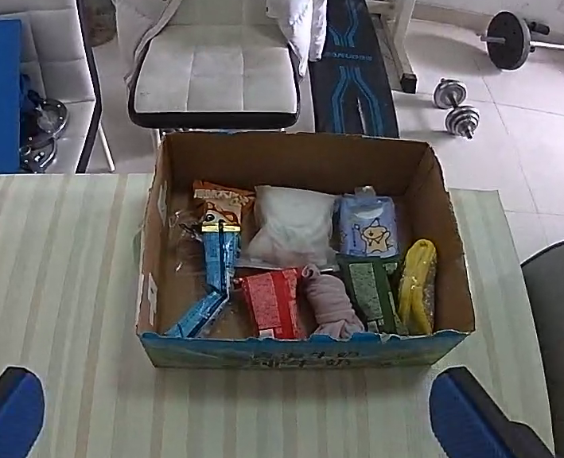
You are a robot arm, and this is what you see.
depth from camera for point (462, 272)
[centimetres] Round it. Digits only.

49

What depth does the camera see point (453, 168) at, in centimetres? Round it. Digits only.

169

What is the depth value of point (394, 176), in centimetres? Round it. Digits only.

62

